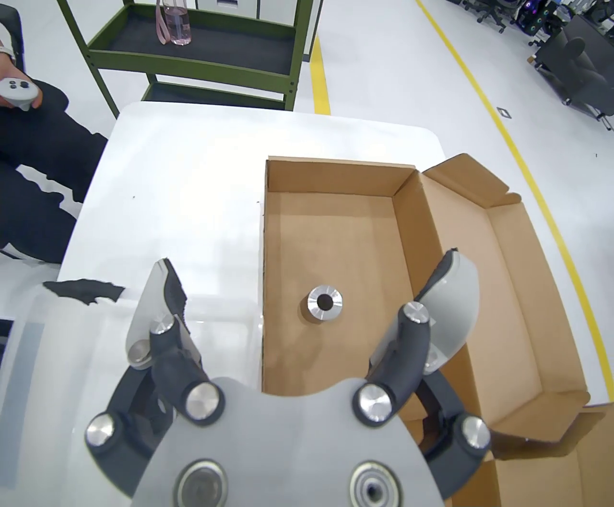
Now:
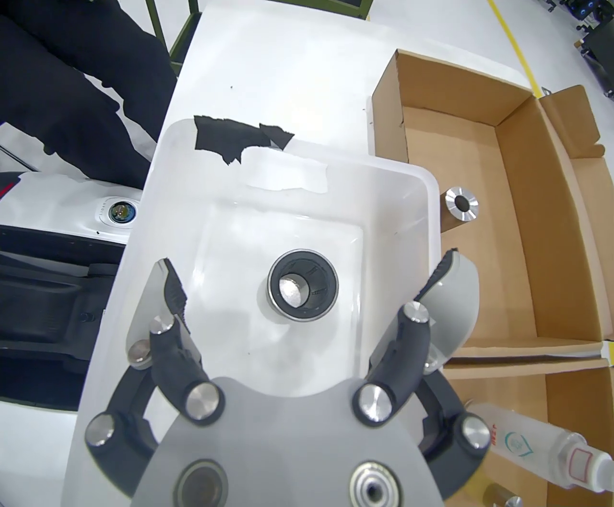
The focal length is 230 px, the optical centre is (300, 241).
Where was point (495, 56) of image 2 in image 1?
[447, 86]
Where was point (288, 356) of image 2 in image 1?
hidden
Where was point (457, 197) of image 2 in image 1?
[321, 296]
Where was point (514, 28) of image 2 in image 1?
[465, 56]
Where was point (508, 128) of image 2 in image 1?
[401, 200]
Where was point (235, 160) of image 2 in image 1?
[92, 302]
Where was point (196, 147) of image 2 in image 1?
[60, 295]
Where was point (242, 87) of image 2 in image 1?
[144, 196]
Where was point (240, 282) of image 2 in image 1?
hidden
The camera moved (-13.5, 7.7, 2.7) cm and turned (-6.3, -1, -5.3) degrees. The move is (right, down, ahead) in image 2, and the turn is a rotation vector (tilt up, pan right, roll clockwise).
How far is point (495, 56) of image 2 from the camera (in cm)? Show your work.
In image 1: (447, 86)
Lens distortion: too large to triangulate
Depth ≈ 142.9 cm
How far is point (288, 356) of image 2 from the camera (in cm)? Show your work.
In image 1: hidden, so can't triangulate
Depth ≈ 21.2 cm
